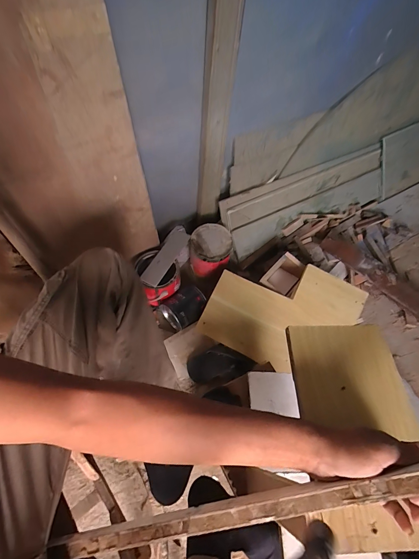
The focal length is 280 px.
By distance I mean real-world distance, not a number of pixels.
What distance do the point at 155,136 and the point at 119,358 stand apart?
62.5 centimetres

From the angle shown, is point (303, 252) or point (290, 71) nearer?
point (290, 71)

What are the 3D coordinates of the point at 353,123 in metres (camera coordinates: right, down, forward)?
(0.585, -0.636, 1.136)

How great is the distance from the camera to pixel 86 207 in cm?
73.4

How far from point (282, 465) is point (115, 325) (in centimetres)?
34.0

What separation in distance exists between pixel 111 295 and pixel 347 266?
1.002 metres

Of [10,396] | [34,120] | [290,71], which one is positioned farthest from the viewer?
[290,71]

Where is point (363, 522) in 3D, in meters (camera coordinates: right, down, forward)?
(0.169, 0.267, 0.306)

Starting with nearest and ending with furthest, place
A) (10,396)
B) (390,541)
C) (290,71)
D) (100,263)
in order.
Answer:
(10,396), (390,541), (100,263), (290,71)

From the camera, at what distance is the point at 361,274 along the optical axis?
112.8 centimetres

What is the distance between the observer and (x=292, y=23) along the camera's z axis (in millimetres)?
806

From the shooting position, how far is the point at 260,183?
1.105 metres

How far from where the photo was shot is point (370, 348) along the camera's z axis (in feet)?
1.306

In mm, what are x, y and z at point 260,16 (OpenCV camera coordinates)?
(127, -657, 697)

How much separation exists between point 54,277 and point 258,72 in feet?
2.604

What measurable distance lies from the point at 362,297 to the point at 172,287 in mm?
644

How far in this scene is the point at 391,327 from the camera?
3.489 feet

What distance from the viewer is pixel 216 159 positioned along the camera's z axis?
38.05 inches

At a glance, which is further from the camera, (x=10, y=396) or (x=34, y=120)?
(x=34, y=120)

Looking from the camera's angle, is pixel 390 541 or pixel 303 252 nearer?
pixel 390 541

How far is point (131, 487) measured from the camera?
2.542ft

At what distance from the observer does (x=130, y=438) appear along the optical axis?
11.19 inches

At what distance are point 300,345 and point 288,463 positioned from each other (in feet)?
0.488
